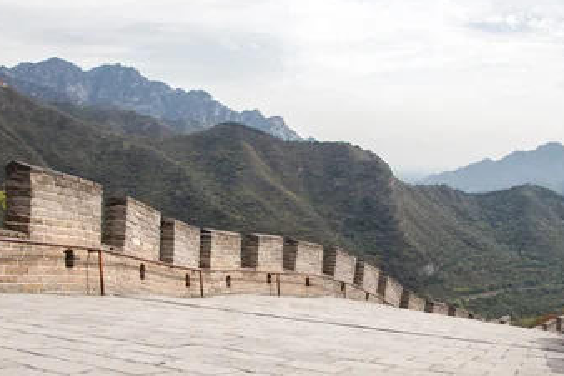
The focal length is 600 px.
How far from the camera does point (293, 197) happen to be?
5831 centimetres

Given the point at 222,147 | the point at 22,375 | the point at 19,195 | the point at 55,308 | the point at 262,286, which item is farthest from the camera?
the point at 222,147

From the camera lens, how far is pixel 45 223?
820 centimetres

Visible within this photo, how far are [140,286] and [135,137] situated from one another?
56.8 meters

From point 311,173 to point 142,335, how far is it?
204 ft

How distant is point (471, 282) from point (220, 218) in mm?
25407

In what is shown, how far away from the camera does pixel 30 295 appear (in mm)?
7729

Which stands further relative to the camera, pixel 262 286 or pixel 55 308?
pixel 262 286

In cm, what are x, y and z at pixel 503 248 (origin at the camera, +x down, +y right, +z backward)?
(720, 2596, -7052)

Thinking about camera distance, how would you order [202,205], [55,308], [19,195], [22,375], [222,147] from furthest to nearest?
[222,147] > [202,205] > [19,195] > [55,308] > [22,375]

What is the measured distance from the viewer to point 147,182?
2028 inches

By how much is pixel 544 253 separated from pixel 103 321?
7286 centimetres

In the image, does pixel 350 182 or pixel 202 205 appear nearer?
pixel 202 205

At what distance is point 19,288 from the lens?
7.79 m

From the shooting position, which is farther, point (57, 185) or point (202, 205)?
point (202, 205)

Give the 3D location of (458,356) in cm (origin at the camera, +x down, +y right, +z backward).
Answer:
(164, 171, -572)

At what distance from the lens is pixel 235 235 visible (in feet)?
42.0

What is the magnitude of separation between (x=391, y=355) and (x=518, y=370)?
1085 mm

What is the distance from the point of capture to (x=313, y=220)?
54.8 metres

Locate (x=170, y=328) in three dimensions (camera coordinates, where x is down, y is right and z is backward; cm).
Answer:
(141, -112, -590)

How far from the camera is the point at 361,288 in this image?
17.3 metres

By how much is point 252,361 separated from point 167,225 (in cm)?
699

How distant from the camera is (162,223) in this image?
36.3ft
